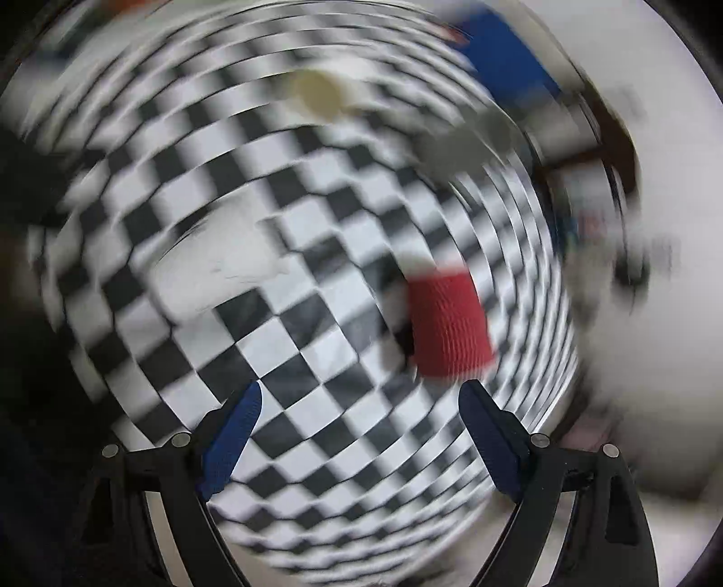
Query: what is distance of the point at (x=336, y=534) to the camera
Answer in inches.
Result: 10.5
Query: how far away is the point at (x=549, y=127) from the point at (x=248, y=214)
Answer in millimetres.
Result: 1798
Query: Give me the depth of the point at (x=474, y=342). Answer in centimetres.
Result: 23.2
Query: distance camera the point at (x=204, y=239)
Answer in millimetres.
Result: 196
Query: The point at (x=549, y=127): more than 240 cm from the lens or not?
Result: nope
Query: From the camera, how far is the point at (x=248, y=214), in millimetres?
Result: 215
